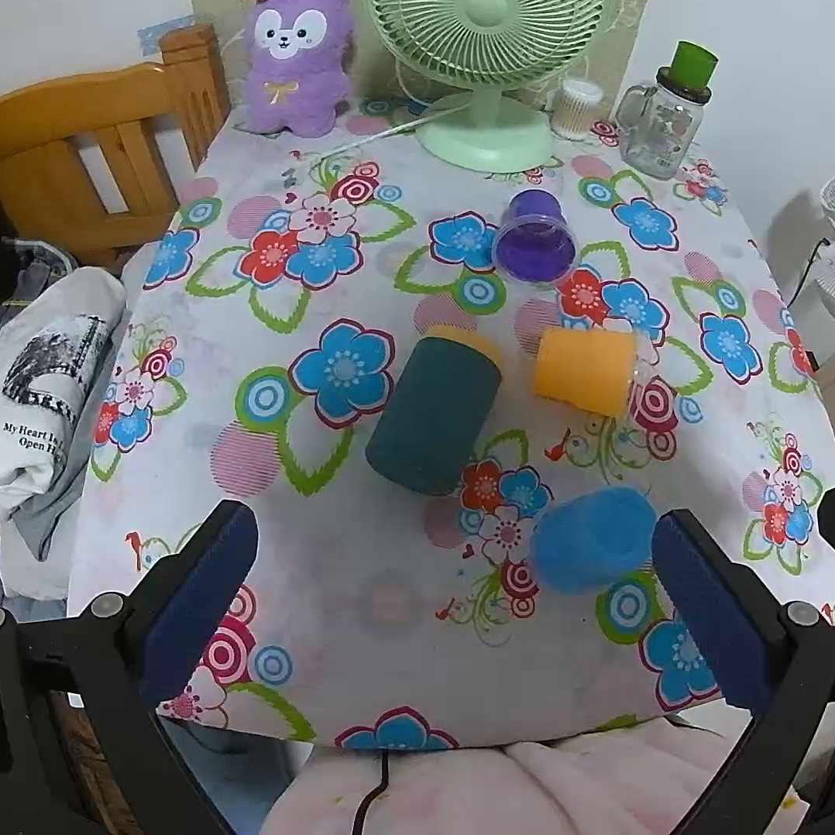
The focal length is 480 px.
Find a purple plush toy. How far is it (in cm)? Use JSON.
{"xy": [294, 53], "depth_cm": 44.1}
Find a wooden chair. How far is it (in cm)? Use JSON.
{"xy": [84, 153], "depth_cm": 57.2}
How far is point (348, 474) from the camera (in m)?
0.33
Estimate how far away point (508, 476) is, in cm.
34.4
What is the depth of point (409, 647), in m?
0.28
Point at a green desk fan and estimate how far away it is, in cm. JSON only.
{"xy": [486, 22], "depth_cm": 32.7}
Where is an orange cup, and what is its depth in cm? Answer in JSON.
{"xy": [583, 369], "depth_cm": 33.3}
